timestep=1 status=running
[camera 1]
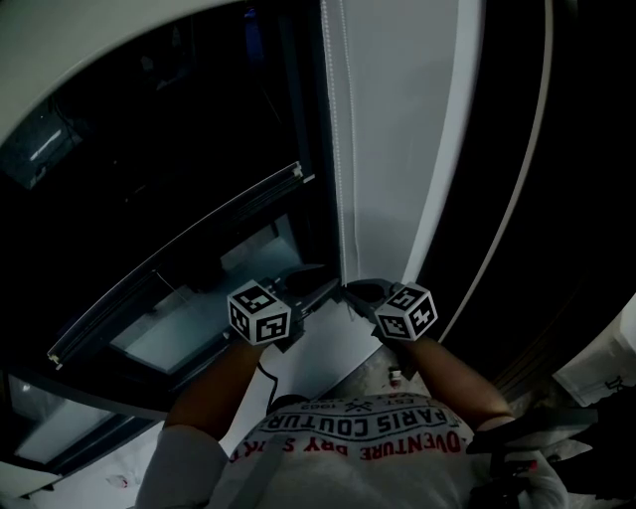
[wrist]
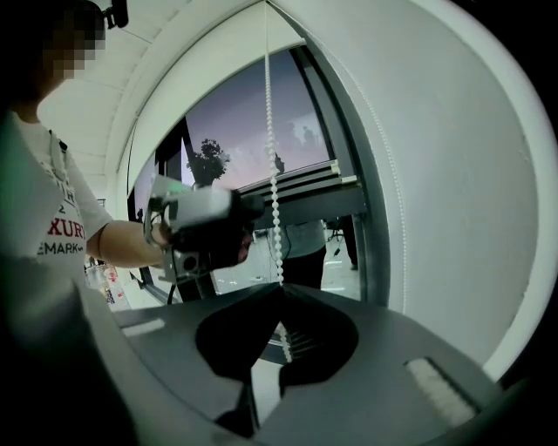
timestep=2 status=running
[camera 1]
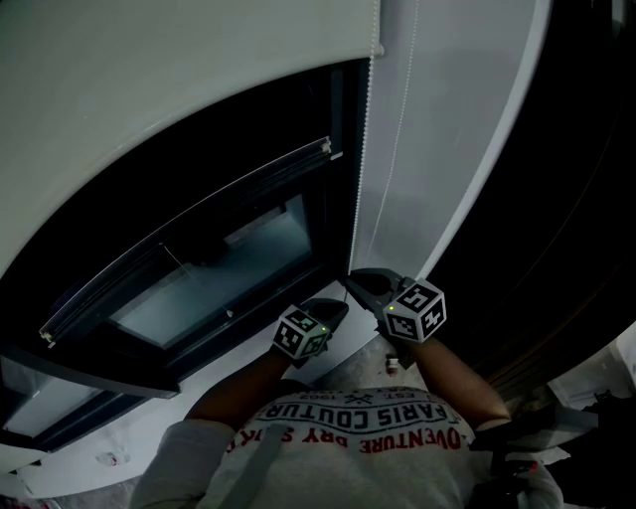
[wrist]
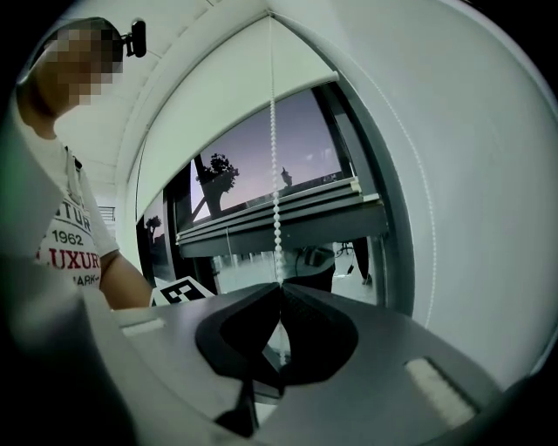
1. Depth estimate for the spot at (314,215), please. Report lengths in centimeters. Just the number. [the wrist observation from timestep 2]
29.6
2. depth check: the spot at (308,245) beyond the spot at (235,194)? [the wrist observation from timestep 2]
No
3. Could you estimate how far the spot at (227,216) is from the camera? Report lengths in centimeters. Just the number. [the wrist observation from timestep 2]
41.4
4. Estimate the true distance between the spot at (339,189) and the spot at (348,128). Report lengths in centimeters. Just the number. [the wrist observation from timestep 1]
13.8
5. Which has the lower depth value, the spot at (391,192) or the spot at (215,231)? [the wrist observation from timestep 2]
spot at (391,192)
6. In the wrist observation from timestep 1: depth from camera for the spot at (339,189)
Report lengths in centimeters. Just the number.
28.6
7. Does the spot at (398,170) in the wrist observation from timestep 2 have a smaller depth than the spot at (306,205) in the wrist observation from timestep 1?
Yes
